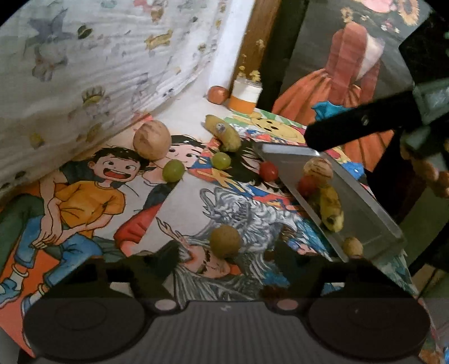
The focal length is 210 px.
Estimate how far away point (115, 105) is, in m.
0.217
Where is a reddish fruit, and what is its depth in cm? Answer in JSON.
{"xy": [217, 95], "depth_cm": 58.1}
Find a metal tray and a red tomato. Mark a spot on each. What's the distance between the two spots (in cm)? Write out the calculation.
Metal tray: pixel (362, 207), depth ≈ 31.8 cm
Red tomato: pixel (268, 171), depth ≈ 28.9 cm
Offset across the image ≈ 19.5 cm
Depth offset = 31.8 − 28.9 = 2.9 cm
Straight-line distance = √(offset across the image² + depth offset²) = √(19.5² + 2.9²) = 19.7 cm
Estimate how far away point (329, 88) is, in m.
0.723
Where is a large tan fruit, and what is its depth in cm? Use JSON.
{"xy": [151, 139], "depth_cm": 23.5}
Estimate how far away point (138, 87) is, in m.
0.247
